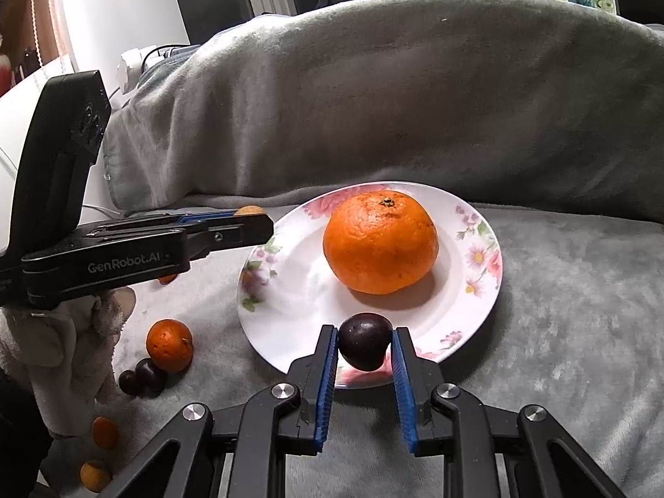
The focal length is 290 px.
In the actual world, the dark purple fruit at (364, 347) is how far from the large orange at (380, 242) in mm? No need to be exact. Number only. 68
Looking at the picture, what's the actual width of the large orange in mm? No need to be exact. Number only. 70
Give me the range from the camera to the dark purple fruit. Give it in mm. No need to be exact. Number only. 111
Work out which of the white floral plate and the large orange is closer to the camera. large orange
